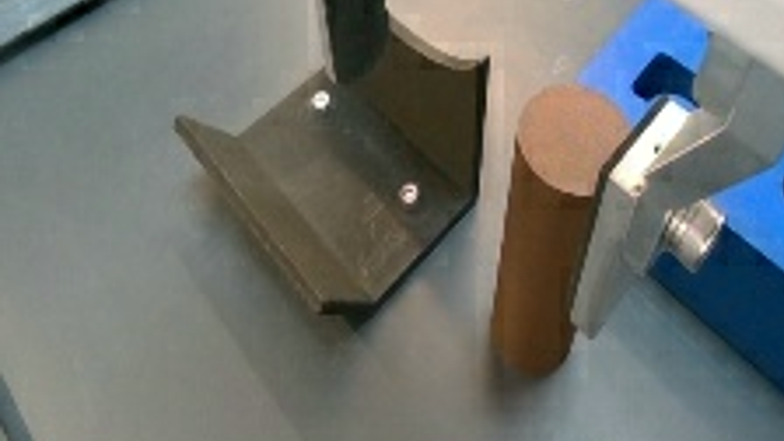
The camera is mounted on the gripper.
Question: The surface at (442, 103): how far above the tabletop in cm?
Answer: 4.4 cm

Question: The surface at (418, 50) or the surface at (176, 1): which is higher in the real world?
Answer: The surface at (418, 50)

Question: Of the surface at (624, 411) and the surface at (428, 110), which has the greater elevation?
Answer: The surface at (428, 110)

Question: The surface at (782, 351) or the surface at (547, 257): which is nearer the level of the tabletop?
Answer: The surface at (782, 351)

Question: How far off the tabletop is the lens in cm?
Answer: 23.4 cm

